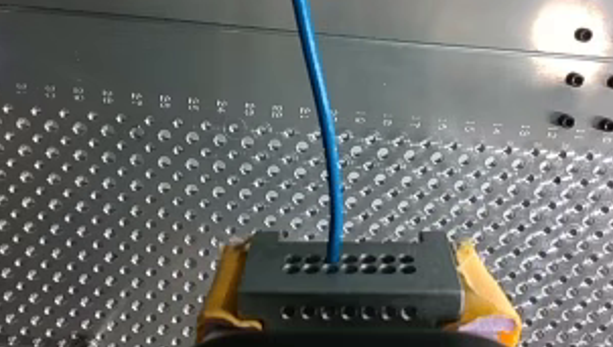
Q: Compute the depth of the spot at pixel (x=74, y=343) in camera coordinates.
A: ~50.3 cm.
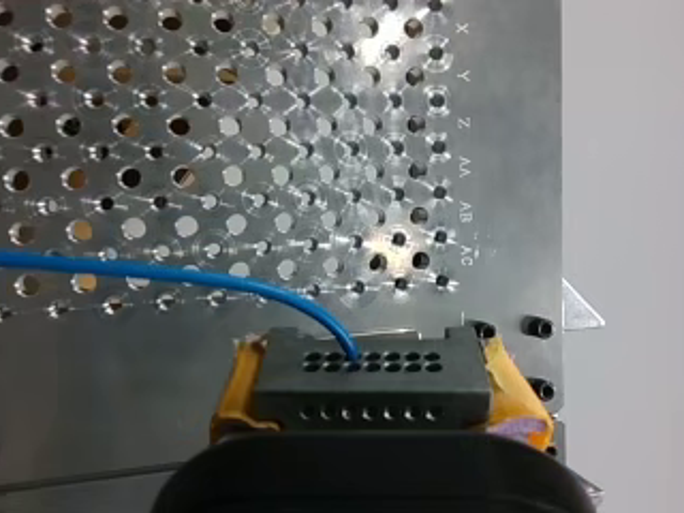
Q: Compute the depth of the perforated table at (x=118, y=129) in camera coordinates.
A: ~25.7 cm.
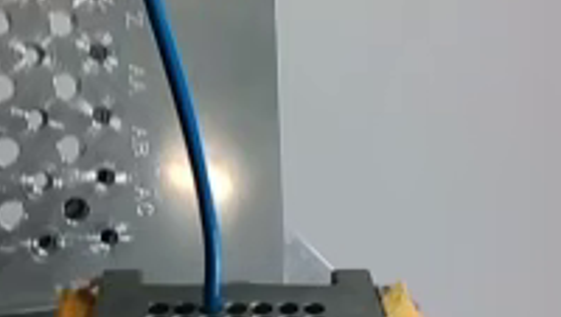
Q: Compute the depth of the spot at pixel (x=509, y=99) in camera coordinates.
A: ~35.5 cm.
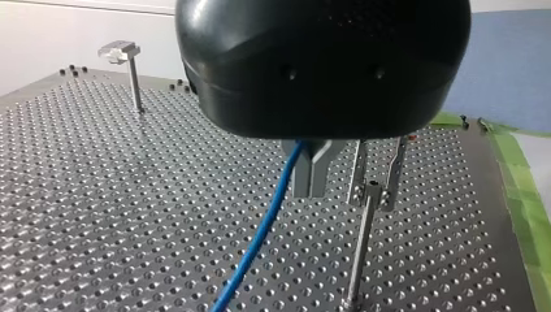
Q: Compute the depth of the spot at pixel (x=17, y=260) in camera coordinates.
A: ~36.6 cm.
